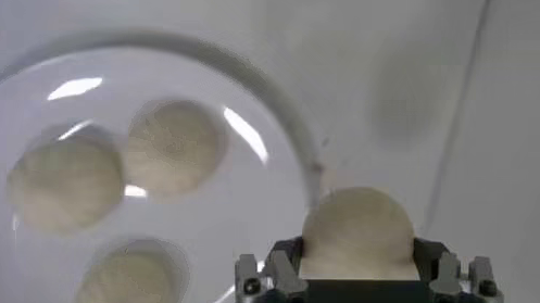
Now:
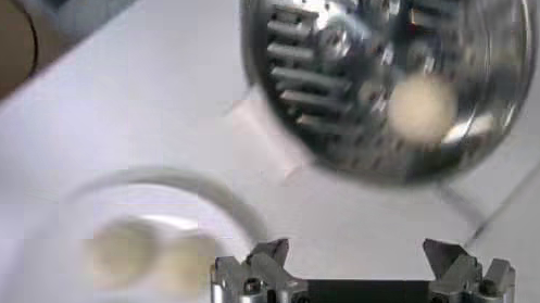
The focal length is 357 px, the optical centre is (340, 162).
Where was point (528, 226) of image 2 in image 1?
[519, 23]
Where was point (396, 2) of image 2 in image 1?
out of view
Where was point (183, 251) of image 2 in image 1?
[90, 174]
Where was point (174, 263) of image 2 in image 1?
[84, 193]
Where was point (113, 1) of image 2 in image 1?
out of view
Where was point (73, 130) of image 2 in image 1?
out of view
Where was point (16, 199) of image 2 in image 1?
out of view
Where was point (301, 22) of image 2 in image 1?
out of view
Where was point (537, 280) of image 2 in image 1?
out of view
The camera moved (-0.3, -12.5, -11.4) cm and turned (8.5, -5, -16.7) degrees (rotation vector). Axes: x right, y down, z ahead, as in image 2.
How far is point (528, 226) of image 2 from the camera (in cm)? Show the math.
Match in image 1: (519, 23)
Lens distortion: small
With the camera's turn undone = (519, 23) rotated by (-8.5, 5, 16.7) degrees = (578, 136)
Parallax in y = 136 - 226 = -90 px
Pixels from centre = 136 - 162 = -26 px
Depth = (focal length * move down - pixels from centre * move ahead) / parallax = (357 * (-12.5) - (-26) * (-11.4)) / (-90) = (-4462.5 - 296.4) / (-90) = -4758.9 / (-90) = 52.9 cm
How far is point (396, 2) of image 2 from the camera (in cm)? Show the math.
Match in image 1: out of view, so can't triangulate
Depth by eye ≈ 40.3 cm
